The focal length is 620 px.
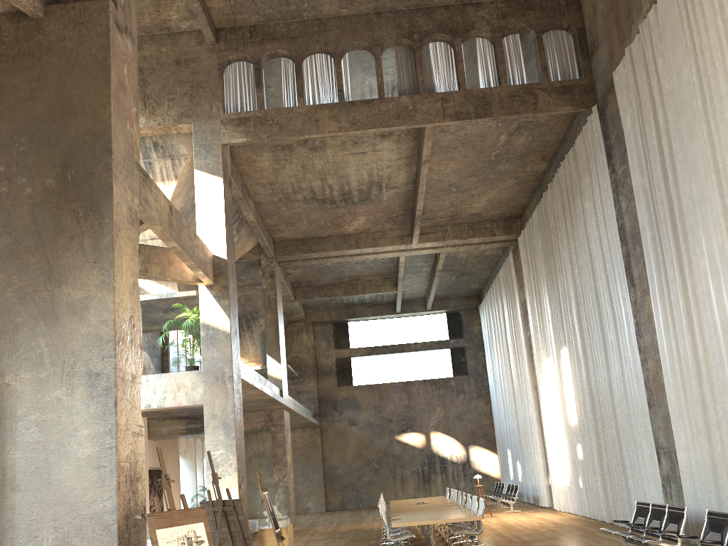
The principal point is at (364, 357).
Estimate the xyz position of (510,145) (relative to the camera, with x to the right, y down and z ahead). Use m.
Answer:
(3.66, -5.29, 15.57)

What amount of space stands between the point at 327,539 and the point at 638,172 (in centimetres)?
1146

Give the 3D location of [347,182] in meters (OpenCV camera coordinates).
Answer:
(-0.45, -4.71, 16.82)

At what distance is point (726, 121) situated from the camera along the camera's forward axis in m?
8.37

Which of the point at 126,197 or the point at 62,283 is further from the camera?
the point at 126,197

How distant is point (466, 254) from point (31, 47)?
61.9 feet

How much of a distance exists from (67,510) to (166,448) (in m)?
16.9

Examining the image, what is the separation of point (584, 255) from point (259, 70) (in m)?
8.29

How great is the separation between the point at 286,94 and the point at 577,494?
12.2 m

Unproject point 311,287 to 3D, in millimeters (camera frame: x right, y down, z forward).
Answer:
(-2164, -2895, 25874)

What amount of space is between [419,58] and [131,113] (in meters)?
8.84

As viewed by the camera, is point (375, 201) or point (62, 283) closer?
point (62, 283)

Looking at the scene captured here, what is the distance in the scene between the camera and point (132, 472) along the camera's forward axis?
5624 mm

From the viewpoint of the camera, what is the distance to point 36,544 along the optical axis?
5234 mm

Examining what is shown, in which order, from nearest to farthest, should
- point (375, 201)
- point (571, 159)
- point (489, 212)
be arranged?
point (571, 159), point (375, 201), point (489, 212)

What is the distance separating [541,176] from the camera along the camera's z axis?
57.3 feet

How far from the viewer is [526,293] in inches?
784

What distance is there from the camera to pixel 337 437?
94.5 ft

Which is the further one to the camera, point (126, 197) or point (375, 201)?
point (375, 201)

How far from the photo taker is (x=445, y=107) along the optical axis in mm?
13244

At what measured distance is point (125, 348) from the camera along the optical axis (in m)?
5.71

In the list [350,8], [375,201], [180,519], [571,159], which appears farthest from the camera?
[375,201]

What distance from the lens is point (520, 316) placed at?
21.0m
